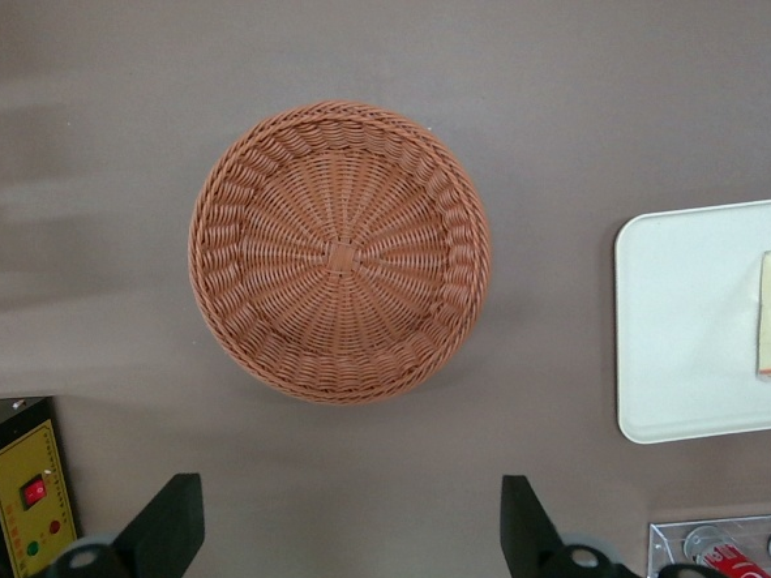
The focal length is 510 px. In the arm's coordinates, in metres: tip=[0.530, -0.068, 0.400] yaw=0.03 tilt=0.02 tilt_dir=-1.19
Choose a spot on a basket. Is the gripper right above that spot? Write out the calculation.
Basket: at (341, 251)
Going straight down, the gripper lands at: (377, 301)
Gap right in the picture ≈ -0.036 m
Gap up in the picture ≈ 0.053 m
Picture right, in the arm's axes = (cos(yaw), sin(yaw)) = (cos(0.03), sin(0.03)) = (1.000, 0.030)
Picture up, in the arm's axes = (-sin(yaw), cos(yaw)) = (-0.030, 1.000)
Move = gap right · picture right + gap up · picture up = -0.036 · (1.000, 0.030) + 0.053 · (-0.030, 1.000) = (-0.038, 0.052) m
New position = tip + move = (0.530, -0.068) + (-0.038, 0.052) = (0.492, -0.016) m
Distance to move = √((-0.038)² + 0.052²) = 0.064 m
Lined up (within 0.02 m)? 0.064 ≥ 0.02, so no
